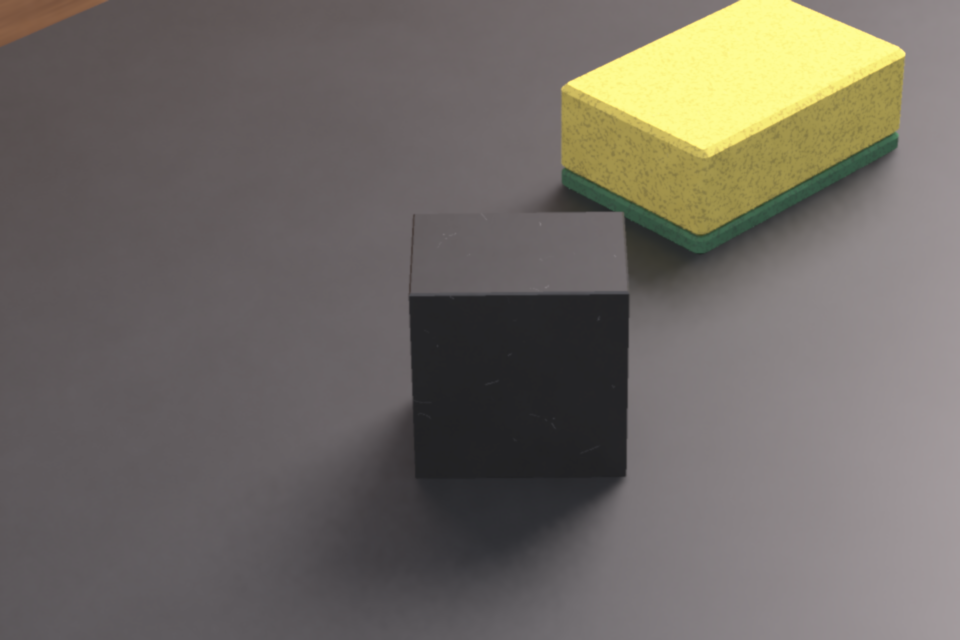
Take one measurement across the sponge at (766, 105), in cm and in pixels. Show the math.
Real size ≈ 11.2 cm
Edge pixels: (581, 193), (893, 45)
Size in the image = √((893 − 581)² + (193 − 45)²) = 345 px
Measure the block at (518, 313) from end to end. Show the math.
Real size ≈ 7.2 cm
Edge pixels: (518, 213), (520, 477)
Size in the image = √((520 − 518)² + (477 − 213)²) = 264 px
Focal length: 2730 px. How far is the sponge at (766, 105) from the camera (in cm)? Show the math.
Distance from the camera = focal length × real size ÷ size in the image = 2730 × 11.2 ÷ 345 = 88.6 cm
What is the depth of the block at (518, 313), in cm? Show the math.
Distance from the camera = focal length × real size ÷ size in the image = 2730 × 7.2 ÷ 264 = 74.5 cm
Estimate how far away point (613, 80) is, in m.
0.863
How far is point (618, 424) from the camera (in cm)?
73.9
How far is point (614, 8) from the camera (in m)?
0.985
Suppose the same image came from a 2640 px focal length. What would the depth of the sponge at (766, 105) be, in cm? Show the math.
Distance from the camera = focal length × real size ÷ size in the image = 2640 × 11.2 ÷ 345 = 85.7 cm
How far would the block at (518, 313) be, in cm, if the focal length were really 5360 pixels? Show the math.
Distance from the camera = focal length × real size ÷ size in the image = 5360 × 7.2 ÷ 264 = 146.2 cm
